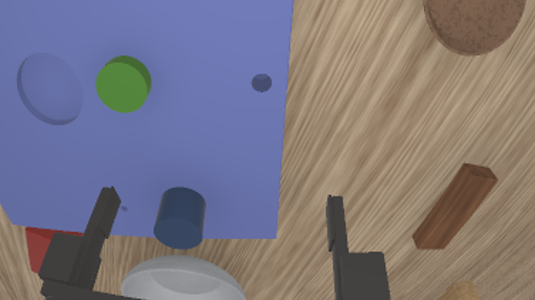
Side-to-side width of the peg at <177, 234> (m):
0.025 metres
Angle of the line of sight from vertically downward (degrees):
37 deg
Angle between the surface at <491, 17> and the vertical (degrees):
89 deg
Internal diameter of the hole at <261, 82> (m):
0.008 metres
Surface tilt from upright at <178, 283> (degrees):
90 deg
